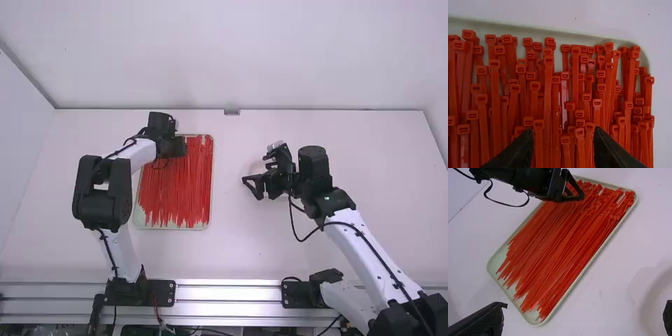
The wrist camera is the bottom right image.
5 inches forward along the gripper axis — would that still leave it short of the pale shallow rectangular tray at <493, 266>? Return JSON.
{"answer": true}

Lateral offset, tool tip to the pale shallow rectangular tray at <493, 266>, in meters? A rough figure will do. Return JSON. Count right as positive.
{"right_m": -0.25}

